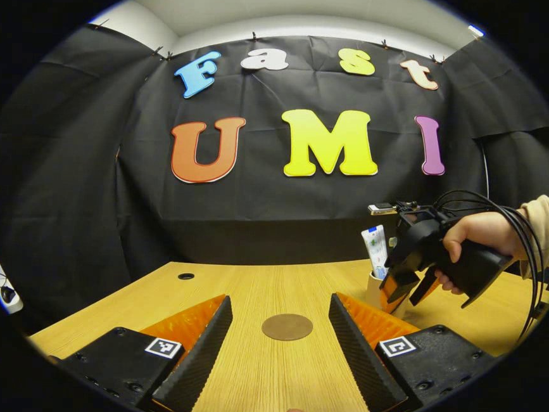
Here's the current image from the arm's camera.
So how far away from us is the coaster @ x=287, y=326 in this picture?
=> roughly 29.2 centimetres
point x=275, y=167 further than 200 centimetres from cam
(Y/N)
=> N
Okay, point x=211, y=239 versus point x=135, y=301: which one's closer to the camera?
=> point x=135, y=301
